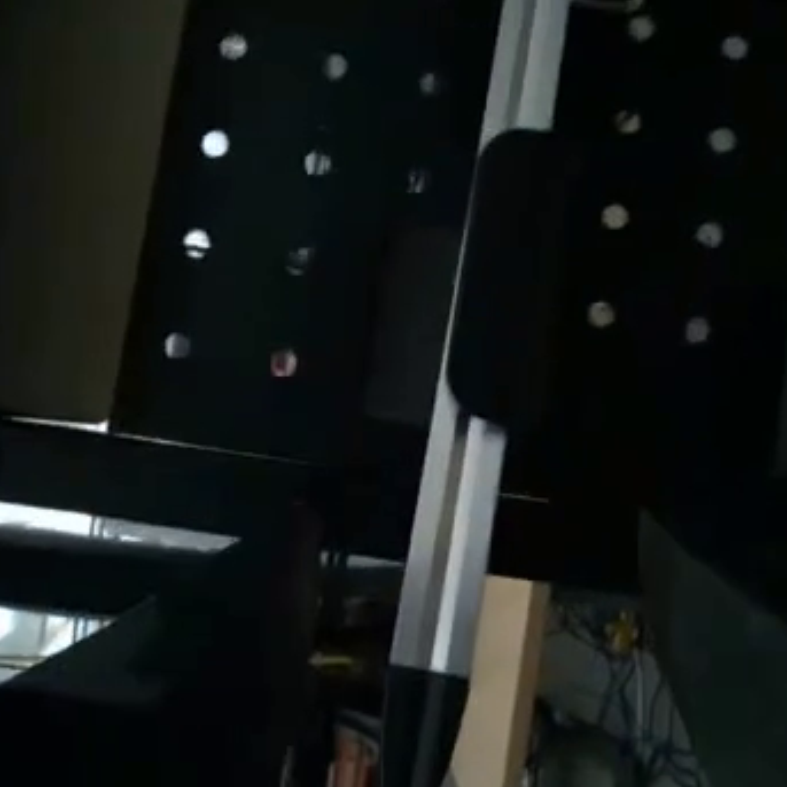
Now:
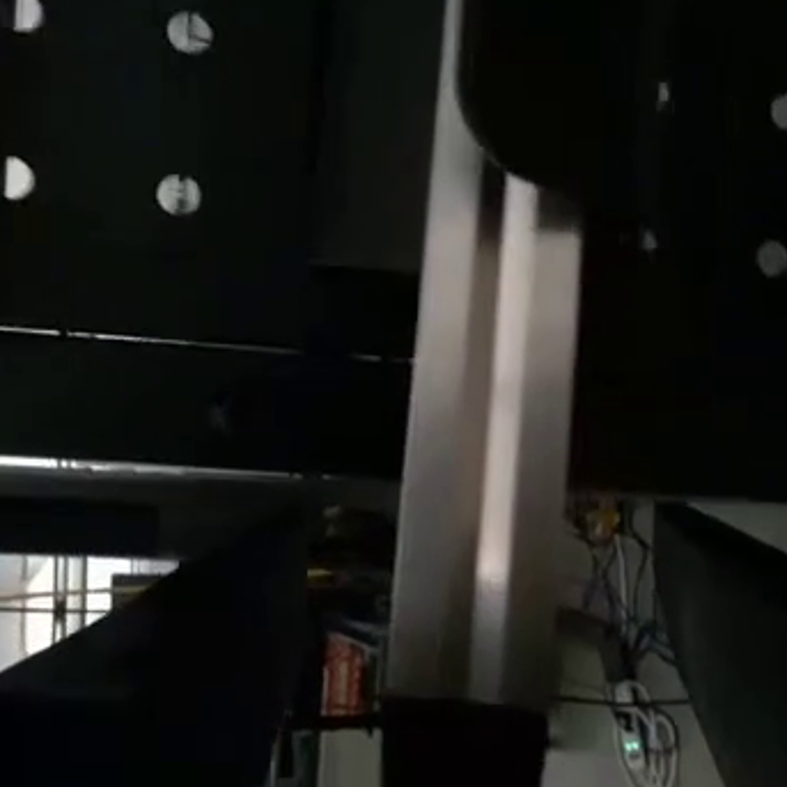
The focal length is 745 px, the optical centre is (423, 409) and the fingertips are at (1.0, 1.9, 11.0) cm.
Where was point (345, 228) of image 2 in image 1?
[387, 384]
